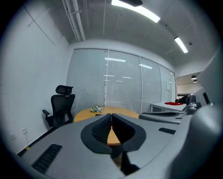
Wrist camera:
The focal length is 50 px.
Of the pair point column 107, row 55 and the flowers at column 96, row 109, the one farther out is point column 107, row 55.
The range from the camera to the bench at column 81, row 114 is 66 centimetres.
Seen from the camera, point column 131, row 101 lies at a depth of 137 centimetres.
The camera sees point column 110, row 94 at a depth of 130 centimetres.
